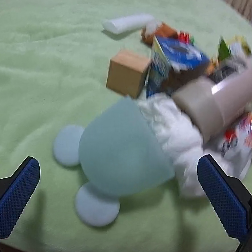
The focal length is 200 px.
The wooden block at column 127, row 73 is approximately 39 millimetres in width.
